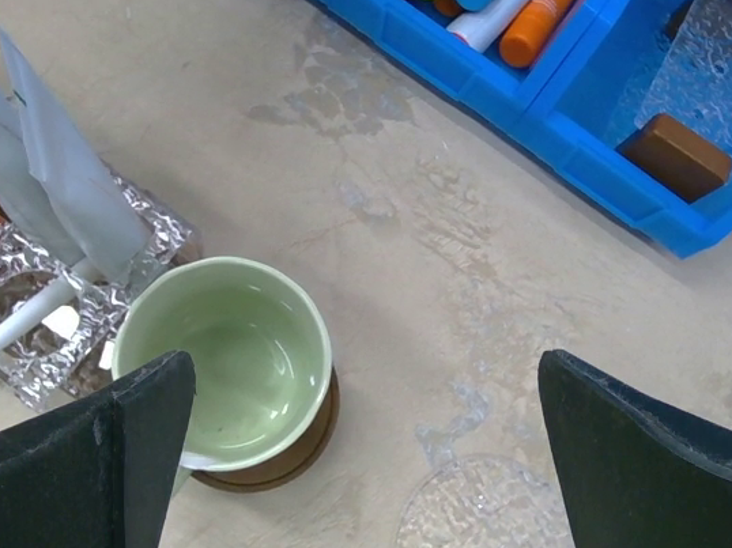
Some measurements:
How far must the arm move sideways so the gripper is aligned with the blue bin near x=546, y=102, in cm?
11.2 centimetres to the right
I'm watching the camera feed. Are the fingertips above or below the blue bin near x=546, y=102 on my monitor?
below
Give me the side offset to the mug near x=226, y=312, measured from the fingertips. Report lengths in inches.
2.8 inches to the left
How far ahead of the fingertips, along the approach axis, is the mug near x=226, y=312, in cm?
10.3 centimetres
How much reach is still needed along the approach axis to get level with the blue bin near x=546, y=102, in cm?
24.8 centimetres
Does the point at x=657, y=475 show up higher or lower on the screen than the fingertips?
lower
